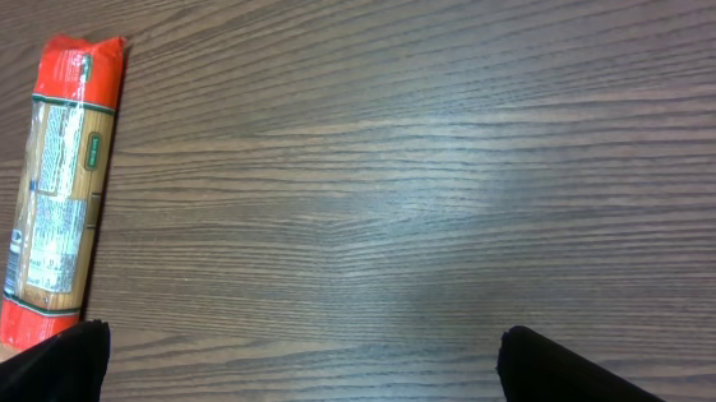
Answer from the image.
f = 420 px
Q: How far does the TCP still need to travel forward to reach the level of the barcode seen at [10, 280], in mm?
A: 231
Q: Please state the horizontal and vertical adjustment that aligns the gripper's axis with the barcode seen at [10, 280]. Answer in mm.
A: 267 to the left / 154 down
